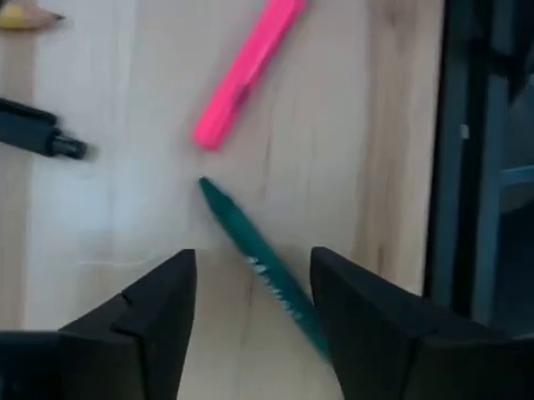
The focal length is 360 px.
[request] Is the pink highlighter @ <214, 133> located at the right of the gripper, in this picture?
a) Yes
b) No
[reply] b
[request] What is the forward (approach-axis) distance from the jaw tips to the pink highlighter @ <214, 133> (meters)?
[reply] 0.015 m
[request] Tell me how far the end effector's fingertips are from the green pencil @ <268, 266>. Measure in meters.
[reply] 0.005 m
